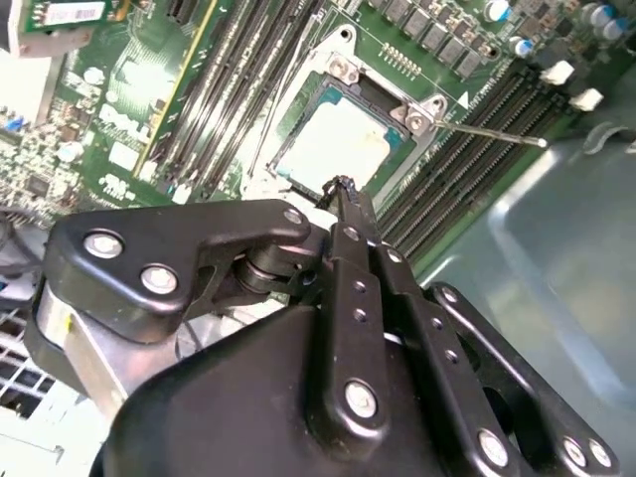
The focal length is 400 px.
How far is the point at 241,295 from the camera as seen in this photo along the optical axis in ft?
0.365

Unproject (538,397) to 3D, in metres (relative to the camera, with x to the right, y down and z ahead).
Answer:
(0.055, 0.040, 0.096)

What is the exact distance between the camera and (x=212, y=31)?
0.538 ft

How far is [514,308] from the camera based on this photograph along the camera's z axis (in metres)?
0.177

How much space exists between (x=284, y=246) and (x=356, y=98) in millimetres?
111

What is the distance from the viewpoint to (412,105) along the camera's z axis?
0.194m

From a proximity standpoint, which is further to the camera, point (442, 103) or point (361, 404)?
point (442, 103)

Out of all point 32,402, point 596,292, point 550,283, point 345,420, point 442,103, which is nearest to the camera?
point 345,420

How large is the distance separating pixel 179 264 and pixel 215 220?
0.072ft

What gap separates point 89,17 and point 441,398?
17.3 cm

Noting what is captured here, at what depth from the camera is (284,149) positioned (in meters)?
0.207

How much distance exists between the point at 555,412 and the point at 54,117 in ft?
0.811

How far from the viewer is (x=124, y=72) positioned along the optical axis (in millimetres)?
191

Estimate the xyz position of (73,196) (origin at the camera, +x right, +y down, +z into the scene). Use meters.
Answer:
(-0.143, -0.023, 0.228)

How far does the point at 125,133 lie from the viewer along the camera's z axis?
0.208 m

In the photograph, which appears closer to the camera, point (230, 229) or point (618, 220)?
point (230, 229)

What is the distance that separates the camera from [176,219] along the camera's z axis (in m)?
0.090

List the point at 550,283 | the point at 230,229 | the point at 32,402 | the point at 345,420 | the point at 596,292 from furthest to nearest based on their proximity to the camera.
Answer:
the point at 32,402 → the point at 550,283 → the point at 596,292 → the point at 230,229 → the point at 345,420

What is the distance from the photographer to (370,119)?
194mm

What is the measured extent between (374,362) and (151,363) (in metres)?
0.040

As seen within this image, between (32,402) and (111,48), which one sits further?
(32,402)

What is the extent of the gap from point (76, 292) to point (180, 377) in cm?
2.5

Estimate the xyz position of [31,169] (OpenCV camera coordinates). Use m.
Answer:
(-0.162, -0.037, 0.220)
